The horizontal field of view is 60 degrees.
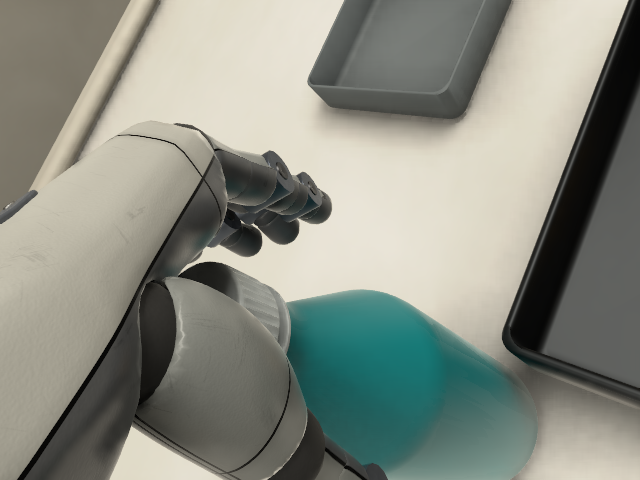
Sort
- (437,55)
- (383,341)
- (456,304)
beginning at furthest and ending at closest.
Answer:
(437,55), (456,304), (383,341)

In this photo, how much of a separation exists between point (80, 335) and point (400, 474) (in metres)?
0.154

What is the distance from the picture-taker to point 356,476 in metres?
0.137

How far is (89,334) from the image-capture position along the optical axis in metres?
0.080

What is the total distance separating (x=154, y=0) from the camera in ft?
2.348

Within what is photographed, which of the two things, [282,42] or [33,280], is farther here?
[282,42]

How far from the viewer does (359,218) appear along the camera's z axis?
412mm

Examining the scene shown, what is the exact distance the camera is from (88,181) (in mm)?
106

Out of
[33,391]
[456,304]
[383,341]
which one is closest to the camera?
[33,391]

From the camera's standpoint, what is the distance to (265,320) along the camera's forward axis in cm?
14.6

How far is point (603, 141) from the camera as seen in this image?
310 mm

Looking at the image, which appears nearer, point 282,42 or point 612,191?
point 612,191

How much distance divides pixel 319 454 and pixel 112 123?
2.085 feet

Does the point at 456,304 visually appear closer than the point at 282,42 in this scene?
Yes

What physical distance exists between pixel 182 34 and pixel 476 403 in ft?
1.918

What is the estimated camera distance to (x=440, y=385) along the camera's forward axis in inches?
7.51

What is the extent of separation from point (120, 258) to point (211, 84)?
1.732 ft

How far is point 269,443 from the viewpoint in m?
0.110

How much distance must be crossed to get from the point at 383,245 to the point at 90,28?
1543mm

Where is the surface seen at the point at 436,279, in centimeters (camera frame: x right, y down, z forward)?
(7.5, 2.5, 35.9)

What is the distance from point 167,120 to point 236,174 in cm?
49.0

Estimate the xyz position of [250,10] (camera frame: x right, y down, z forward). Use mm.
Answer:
(-75, -246, 598)

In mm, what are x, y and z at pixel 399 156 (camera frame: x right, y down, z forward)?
(59, -62, 413)
